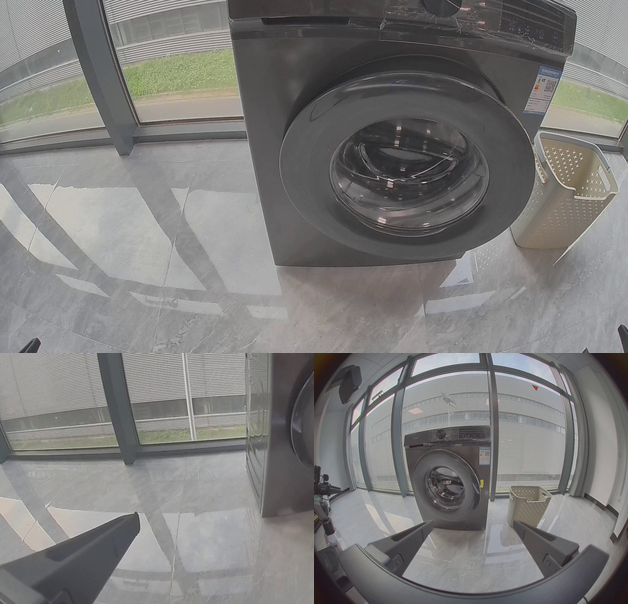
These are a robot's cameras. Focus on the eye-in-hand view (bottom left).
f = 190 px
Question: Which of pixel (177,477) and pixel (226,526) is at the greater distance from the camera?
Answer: Pixel (177,477).

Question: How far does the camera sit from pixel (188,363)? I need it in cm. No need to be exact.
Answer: Approx. 94 cm.

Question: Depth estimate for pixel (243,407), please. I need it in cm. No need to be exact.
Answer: Approx. 102 cm.

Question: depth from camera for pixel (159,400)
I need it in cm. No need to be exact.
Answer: Approx. 113 cm.

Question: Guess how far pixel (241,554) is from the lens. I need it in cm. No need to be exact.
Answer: Approx. 65 cm.

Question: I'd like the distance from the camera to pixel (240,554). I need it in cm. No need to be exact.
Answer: Approx. 65 cm.

